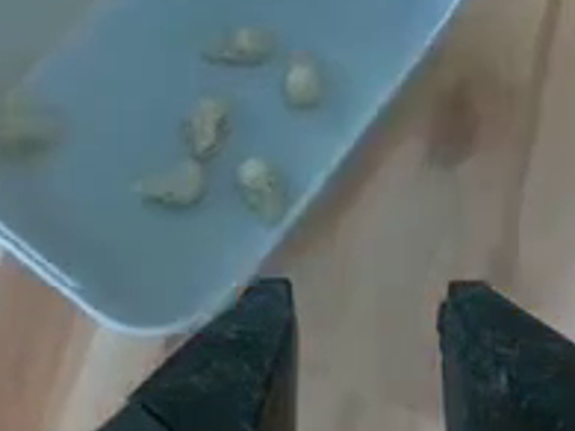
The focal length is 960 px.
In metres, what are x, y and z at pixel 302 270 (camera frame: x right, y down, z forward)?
(0.006, 0.020, 0.361)

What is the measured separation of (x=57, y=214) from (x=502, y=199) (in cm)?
17.0

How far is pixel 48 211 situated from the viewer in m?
0.365

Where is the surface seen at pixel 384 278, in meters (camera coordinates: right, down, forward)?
(0.036, 0.023, 0.360)

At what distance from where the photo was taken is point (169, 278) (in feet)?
1.173

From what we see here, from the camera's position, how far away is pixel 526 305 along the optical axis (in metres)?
0.356

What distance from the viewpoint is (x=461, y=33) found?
38.5 cm

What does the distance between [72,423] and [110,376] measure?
0.021 meters

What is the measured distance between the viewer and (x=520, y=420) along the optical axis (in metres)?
0.080

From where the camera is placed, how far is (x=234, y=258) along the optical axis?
359 millimetres

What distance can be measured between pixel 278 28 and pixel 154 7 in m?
0.052

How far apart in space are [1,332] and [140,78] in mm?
112

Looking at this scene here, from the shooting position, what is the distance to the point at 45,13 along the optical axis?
1.206 ft

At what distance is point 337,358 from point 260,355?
272 millimetres

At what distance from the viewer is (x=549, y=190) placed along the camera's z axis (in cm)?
36.8

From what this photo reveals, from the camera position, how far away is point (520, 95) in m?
0.378

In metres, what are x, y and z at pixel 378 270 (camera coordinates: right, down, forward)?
(0.034, 0.020, 0.361)

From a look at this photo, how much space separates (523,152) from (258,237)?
4.28 inches
